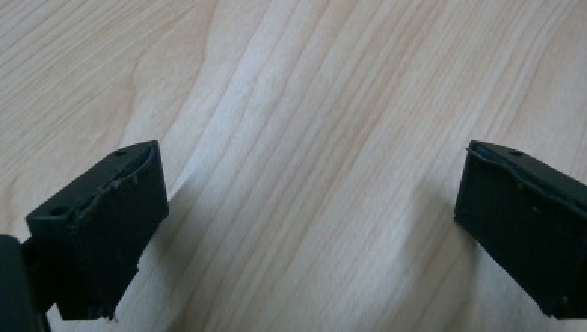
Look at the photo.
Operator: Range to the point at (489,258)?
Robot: 9.4 centimetres
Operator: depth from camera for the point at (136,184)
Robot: 7.4 centimetres
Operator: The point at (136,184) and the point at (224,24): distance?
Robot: 8.1 centimetres
